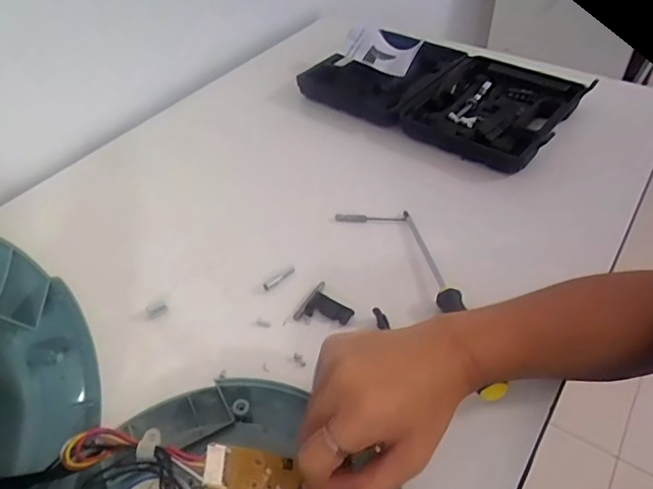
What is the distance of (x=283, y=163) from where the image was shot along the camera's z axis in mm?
640

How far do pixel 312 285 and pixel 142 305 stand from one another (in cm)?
15.7

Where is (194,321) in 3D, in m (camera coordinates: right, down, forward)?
(-0.118, 0.069, 0.464)

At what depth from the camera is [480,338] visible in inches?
13.56

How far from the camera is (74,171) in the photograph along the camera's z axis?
1.668ft

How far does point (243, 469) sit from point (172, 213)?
29.2cm

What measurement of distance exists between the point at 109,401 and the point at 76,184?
0.707 ft

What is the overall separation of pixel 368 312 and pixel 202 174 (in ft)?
0.825

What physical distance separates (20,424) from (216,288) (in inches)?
7.50

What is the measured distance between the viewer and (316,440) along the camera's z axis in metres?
0.295

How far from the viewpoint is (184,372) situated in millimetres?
430

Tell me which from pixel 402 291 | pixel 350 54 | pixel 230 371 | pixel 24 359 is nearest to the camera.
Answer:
pixel 24 359

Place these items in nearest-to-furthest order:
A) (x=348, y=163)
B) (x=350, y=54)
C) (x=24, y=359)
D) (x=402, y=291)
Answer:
(x=24, y=359)
(x=402, y=291)
(x=348, y=163)
(x=350, y=54)

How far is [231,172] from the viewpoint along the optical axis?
23.54 inches

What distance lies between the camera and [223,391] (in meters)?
0.392

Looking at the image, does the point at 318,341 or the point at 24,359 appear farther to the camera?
the point at 318,341

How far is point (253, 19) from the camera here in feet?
2.681

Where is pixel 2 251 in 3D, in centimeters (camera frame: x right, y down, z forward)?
(-19.2, 0.4, 30.7)

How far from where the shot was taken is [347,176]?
0.606m

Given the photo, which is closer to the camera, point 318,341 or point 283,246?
point 318,341

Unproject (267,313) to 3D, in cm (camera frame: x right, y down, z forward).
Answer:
(-5.3, 6.2, 46.6)

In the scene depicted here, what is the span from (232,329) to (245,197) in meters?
0.174

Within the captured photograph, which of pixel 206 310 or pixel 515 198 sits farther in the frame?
pixel 515 198
